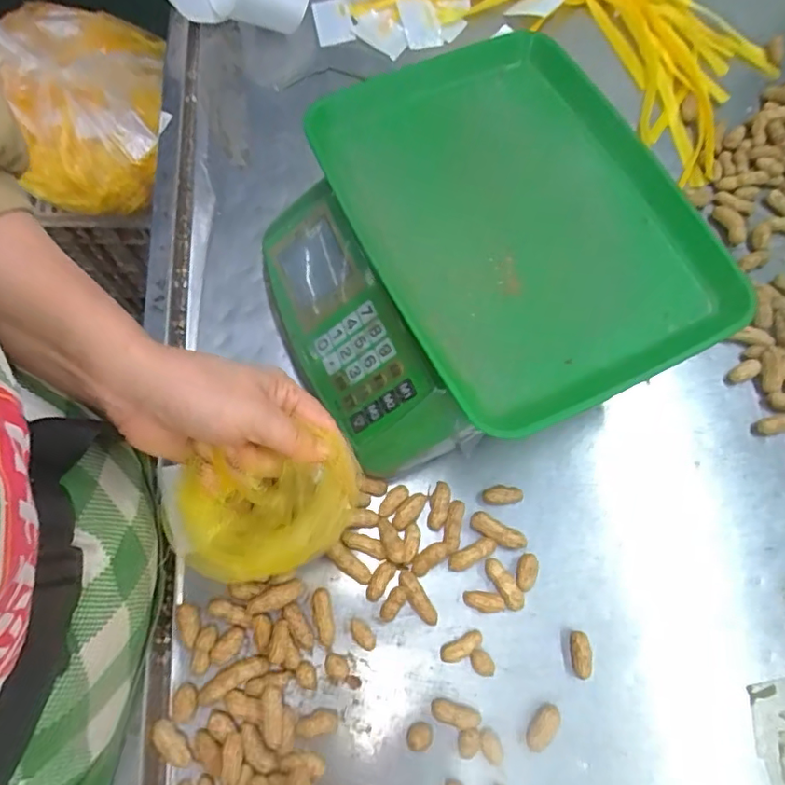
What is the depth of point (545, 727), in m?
0.376
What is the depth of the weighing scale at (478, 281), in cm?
44.6
